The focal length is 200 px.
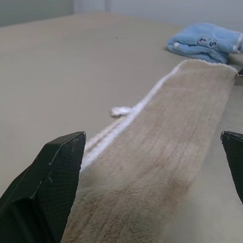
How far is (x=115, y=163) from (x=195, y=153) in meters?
0.08

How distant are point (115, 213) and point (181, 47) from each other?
1.392 ft

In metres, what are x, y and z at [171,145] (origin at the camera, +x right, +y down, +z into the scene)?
(0.053, 0.026, 0.211)

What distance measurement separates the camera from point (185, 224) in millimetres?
147

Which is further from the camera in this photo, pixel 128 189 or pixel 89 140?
pixel 89 140

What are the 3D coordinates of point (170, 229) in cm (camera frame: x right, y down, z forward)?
(3.5, 8.0, 14.2)

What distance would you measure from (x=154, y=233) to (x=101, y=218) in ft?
0.13

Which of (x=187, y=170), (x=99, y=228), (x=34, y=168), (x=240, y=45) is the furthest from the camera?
(x=240, y=45)

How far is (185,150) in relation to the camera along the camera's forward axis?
205 mm

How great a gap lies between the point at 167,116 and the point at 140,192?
0.12 meters

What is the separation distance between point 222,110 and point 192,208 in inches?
6.56

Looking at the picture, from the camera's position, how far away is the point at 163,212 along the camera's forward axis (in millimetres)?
150

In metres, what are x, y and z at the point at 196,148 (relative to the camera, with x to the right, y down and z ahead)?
(0.080, 0.029, 0.208)

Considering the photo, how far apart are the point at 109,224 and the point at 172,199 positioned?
5.5 cm

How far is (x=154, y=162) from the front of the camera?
190mm

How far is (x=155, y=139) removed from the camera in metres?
0.22

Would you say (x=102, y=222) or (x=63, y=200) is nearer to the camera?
(x=63, y=200)

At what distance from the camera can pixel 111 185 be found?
0.17 metres

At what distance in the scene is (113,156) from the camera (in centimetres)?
20.2

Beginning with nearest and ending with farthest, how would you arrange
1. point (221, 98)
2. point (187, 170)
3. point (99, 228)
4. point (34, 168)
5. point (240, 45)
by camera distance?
point (34, 168)
point (99, 228)
point (187, 170)
point (221, 98)
point (240, 45)

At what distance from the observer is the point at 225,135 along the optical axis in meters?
0.10

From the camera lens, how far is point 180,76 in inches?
13.88
